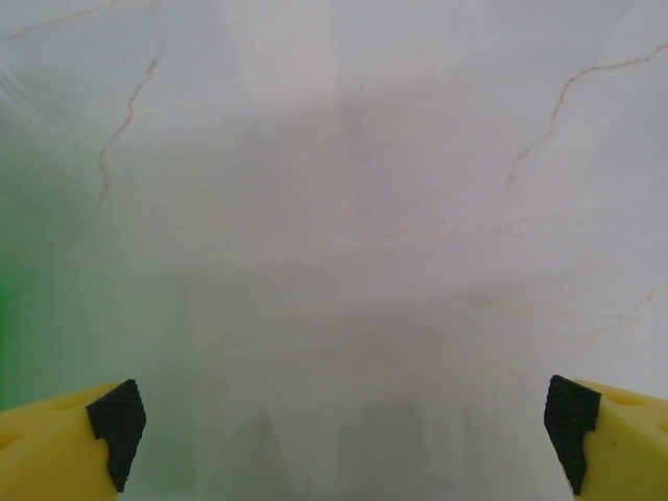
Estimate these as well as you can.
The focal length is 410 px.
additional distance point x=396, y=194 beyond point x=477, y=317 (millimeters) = 25
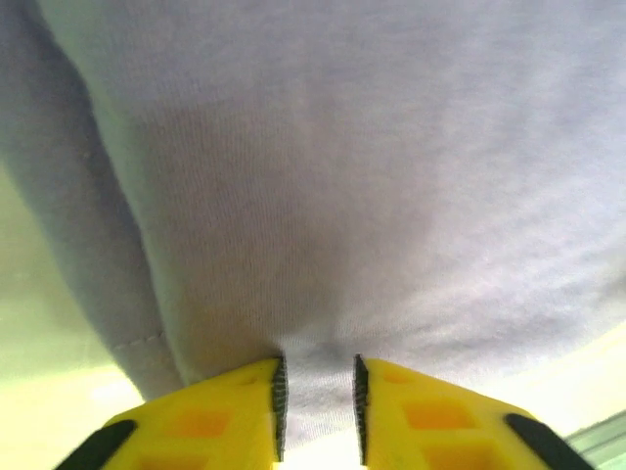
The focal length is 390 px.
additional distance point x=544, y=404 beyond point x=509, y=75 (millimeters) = 105
